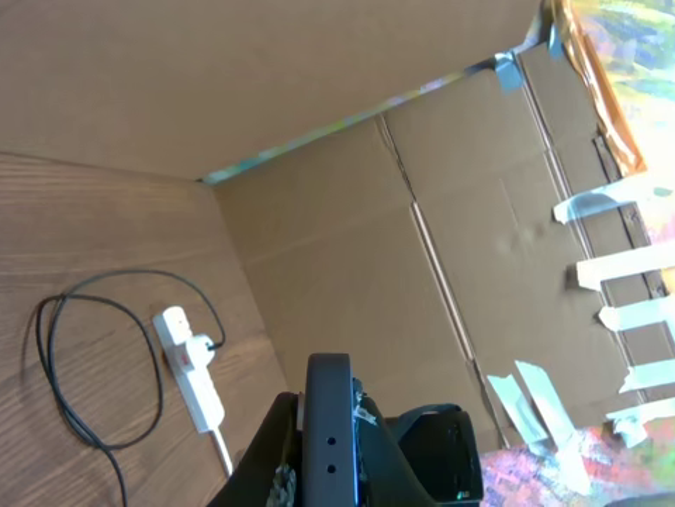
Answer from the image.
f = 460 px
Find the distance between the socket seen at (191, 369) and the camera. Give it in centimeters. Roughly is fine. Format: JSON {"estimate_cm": 71}
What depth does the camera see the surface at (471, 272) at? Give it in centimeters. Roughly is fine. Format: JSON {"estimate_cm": 101}
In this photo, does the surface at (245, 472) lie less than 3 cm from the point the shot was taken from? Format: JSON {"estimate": false}
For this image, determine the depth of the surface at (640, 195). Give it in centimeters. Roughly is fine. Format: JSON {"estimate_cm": 94}
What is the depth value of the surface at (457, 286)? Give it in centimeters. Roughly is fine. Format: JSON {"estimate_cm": 102}
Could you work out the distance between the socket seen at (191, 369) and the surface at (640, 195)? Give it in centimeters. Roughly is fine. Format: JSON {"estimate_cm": 93}
